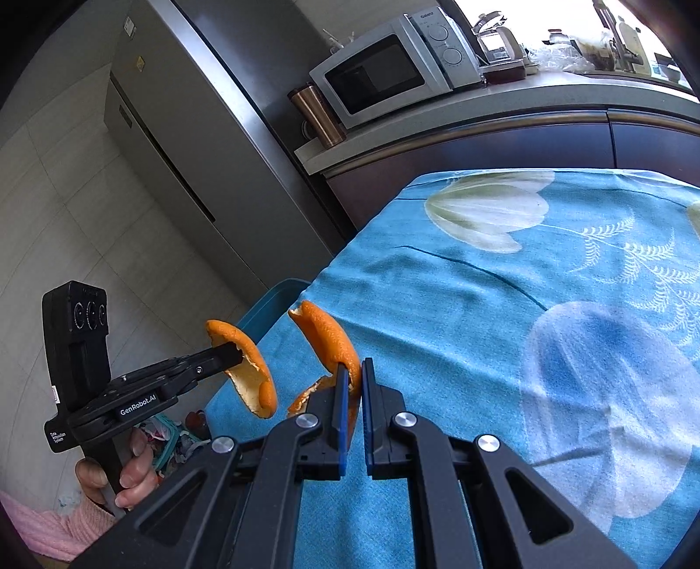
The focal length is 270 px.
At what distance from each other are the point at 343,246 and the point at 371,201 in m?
0.188

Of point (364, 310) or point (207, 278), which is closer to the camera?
point (364, 310)

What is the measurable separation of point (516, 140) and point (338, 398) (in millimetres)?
553

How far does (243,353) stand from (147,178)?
1379 mm

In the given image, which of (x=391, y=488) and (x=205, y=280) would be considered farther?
(x=205, y=280)

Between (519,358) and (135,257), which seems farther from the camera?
(135,257)

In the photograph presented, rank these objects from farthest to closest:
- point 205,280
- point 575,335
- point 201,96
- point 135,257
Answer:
point 205,280 → point 135,257 → point 201,96 → point 575,335

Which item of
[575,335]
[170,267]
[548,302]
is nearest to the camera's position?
[575,335]

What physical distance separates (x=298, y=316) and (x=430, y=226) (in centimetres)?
18.8

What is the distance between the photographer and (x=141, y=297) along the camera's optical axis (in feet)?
3.614

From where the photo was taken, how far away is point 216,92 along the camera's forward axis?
1.521 ft

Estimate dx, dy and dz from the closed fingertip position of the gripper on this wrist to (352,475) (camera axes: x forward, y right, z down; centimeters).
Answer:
(0.6, -0.1, 6.5)

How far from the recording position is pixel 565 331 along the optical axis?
0.124m

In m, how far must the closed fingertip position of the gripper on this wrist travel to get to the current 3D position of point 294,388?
0.101

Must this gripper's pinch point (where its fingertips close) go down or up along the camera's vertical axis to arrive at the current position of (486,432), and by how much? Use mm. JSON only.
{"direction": "down", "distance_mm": 31}

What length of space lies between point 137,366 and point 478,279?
5.133 feet

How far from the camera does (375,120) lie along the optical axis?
67.2cm

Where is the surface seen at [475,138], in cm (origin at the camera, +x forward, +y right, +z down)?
(42.1, 24.6, -32.8)

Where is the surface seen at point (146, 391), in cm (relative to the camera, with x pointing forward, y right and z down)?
(12.1, -12.4, 5.3)

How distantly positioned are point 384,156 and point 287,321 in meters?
0.475

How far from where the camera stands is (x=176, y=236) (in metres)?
1.223

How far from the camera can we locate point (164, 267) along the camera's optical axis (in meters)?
1.187

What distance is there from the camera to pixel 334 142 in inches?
24.86

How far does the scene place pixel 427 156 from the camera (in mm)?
507

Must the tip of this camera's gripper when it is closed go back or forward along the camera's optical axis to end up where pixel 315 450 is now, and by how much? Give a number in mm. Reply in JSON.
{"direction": "back", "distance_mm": 61}

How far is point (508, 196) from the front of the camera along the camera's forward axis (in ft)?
0.774

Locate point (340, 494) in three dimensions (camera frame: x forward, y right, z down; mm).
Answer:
(130, -7, 113)
